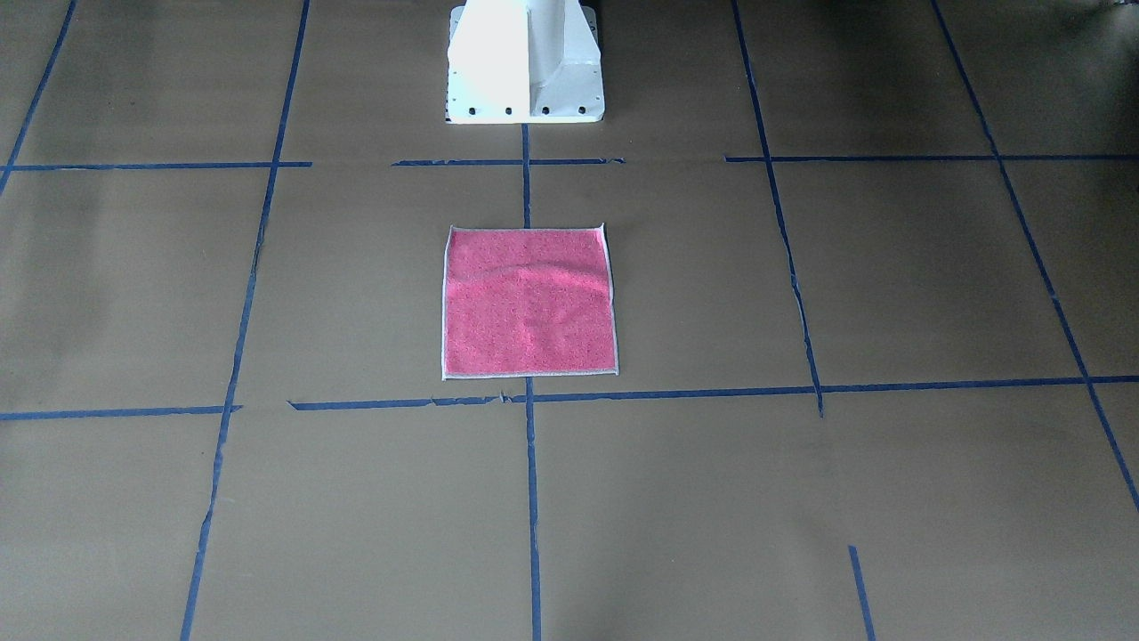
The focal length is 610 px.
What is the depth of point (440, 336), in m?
0.863
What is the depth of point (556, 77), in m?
1.053
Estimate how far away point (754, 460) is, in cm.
81.3
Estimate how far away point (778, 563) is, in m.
0.761
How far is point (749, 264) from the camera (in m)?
0.934
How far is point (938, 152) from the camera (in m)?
1.049
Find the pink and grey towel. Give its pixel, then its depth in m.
(517, 302), 0.888 m
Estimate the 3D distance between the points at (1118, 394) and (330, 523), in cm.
109.3
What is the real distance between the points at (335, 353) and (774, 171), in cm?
74.1
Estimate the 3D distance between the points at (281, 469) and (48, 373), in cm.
34.9
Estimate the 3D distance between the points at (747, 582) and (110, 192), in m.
1.075
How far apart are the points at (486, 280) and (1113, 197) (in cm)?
104.2
